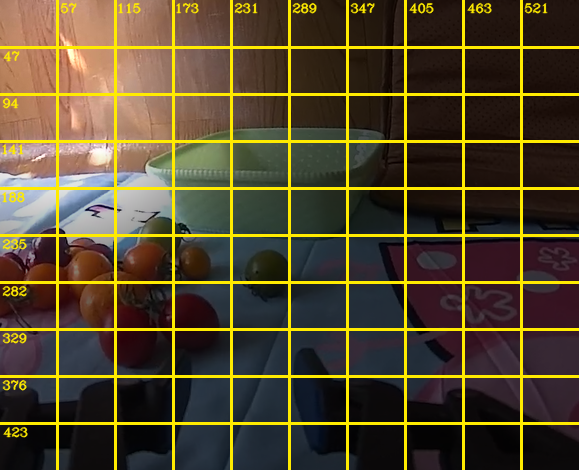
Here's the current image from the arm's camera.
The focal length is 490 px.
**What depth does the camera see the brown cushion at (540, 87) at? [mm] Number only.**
444

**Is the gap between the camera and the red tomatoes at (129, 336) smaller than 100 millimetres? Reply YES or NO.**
NO

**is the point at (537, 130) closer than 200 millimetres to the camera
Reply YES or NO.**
NO

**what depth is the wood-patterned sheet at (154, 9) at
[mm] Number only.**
501

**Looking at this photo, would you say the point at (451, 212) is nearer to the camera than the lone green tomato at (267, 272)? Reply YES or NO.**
NO

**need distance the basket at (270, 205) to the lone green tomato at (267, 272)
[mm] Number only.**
81

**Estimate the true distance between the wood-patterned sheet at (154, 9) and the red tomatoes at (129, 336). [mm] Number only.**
424

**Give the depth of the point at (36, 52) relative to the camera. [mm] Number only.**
566

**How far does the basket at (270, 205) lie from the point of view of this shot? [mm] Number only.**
343

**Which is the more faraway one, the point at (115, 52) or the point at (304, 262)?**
point at (115, 52)

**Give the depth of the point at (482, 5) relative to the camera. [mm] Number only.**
424

